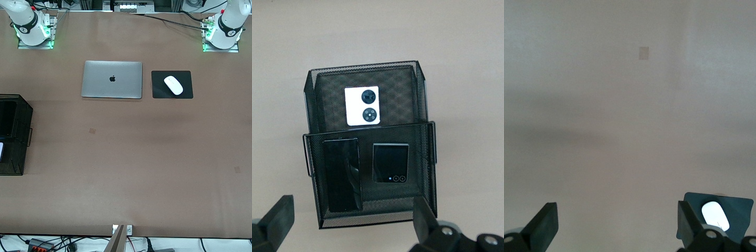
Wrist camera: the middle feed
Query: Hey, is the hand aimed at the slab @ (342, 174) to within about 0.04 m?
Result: no
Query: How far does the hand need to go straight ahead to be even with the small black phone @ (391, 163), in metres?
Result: 0.246 m
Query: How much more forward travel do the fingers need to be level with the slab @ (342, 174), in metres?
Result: 0.247 m
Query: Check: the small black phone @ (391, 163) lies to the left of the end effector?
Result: no
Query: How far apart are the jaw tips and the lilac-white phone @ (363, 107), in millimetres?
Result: 309 mm
